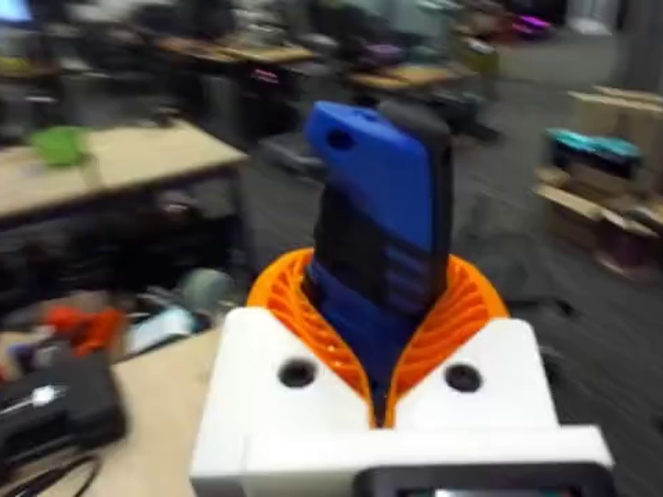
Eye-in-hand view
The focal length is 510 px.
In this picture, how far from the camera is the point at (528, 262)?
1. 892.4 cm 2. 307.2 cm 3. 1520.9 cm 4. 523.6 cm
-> 2. 307.2 cm
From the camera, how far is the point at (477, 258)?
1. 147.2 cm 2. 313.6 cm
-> 2. 313.6 cm
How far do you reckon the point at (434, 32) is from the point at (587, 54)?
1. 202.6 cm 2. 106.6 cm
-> 1. 202.6 cm
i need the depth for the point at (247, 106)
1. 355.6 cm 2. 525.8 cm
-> 2. 525.8 cm
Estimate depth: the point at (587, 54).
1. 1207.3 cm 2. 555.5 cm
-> 2. 555.5 cm
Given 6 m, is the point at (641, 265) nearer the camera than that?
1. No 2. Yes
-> 2. Yes
